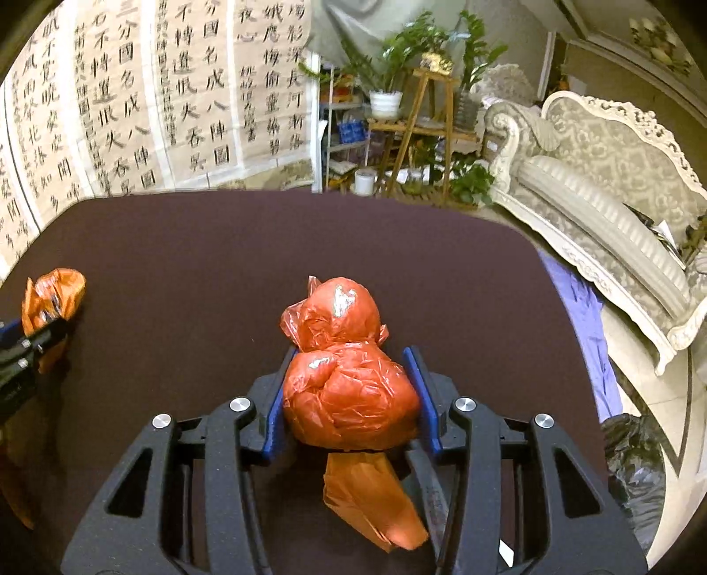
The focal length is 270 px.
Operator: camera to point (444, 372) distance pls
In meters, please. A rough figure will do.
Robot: Maybe 0.15m.
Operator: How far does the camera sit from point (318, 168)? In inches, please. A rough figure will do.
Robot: Maybe 45in.
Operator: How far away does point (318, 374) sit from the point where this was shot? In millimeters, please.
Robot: About 89mm from the camera.
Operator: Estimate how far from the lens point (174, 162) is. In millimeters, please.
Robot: Estimated at 760mm.
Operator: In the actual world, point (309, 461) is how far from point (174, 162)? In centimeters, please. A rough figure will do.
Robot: Just about 106cm.
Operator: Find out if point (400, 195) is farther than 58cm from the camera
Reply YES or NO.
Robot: YES
